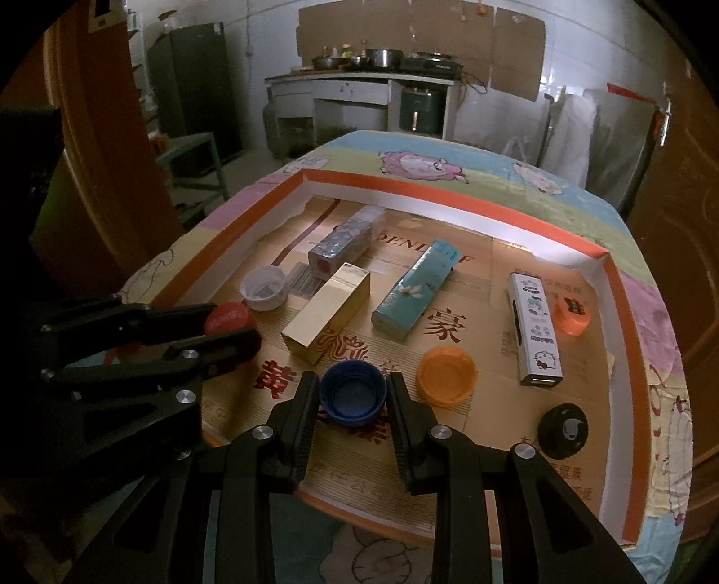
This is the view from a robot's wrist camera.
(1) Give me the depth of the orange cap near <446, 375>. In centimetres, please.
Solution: 12.8cm
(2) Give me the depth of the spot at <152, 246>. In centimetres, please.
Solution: 21.8cm
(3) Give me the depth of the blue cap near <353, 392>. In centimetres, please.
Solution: 12.6cm
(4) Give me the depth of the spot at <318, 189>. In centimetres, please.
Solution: 25.6cm
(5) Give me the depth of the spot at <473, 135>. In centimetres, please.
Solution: 149.2cm
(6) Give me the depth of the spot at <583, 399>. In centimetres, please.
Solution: 11.9cm
